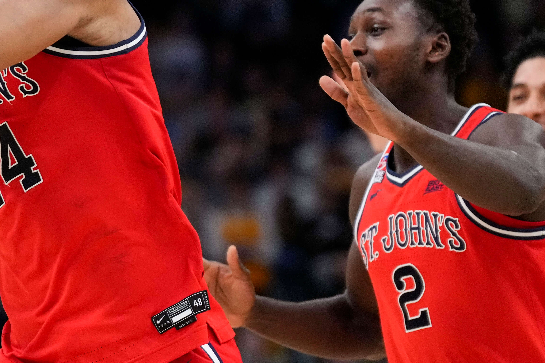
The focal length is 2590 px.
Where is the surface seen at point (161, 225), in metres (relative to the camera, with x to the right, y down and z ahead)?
(-0.31, 0.12, 7.26)

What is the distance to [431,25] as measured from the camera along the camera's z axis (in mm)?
8259

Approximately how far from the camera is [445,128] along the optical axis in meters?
8.00

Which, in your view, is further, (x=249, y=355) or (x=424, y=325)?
(x=249, y=355)

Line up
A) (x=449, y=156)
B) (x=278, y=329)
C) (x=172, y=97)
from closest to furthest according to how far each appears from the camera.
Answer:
(x=449, y=156) → (x=278, y=329) → (x=172, y=97)

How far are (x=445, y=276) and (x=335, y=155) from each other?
18.4m

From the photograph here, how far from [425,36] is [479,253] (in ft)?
3.04

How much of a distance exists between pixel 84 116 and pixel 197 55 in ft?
72.8

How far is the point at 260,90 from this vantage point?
28.9 metres

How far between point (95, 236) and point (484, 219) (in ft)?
3.86

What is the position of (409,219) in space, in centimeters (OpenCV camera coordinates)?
(41, 11, 784)

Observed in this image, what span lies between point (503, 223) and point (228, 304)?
5.46 ft

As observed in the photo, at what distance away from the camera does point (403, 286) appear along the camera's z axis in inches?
310

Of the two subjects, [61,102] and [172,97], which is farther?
[172,97]

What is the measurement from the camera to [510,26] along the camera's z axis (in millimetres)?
29970

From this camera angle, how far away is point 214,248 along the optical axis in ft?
81.0

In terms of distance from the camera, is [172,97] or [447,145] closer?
[447,145]

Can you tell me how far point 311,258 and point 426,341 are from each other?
1642cm

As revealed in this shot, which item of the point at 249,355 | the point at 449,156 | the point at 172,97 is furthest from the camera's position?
the point at 172,97

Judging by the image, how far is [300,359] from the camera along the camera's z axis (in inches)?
878

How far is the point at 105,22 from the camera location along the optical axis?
7.30 m

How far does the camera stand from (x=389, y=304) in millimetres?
7982

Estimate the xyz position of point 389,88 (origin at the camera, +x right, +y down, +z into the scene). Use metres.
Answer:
(0.37, -0.29, 8.10)
